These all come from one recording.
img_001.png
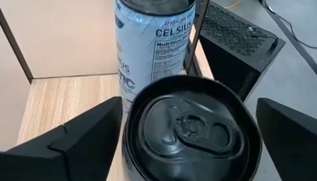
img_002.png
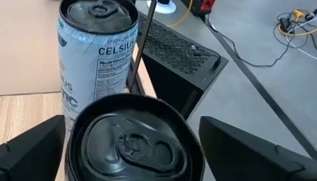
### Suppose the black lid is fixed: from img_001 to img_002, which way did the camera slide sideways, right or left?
Right.

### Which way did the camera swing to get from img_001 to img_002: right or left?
Right.

